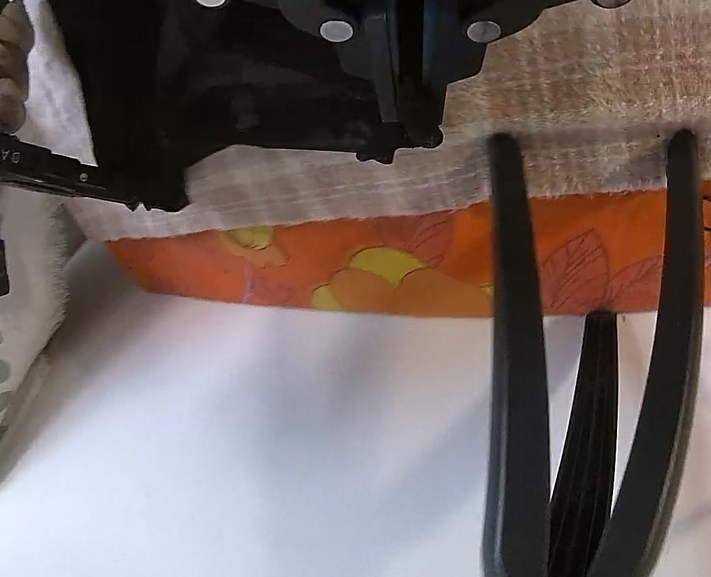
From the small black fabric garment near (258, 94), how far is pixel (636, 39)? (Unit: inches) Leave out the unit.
5.5
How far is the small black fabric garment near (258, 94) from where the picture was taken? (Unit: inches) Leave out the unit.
6.0
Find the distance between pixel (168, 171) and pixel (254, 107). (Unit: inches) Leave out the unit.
3.6
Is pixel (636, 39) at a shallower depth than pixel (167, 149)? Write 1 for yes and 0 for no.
1
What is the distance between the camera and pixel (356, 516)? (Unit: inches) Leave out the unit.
6.8
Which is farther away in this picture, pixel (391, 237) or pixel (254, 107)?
pixel (391, 237)
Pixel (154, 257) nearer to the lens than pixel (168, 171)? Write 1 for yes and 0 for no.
0
